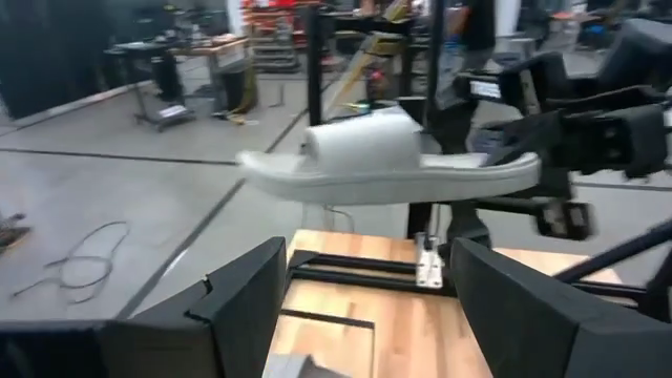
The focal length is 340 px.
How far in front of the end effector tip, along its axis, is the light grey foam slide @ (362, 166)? 5.3 inches
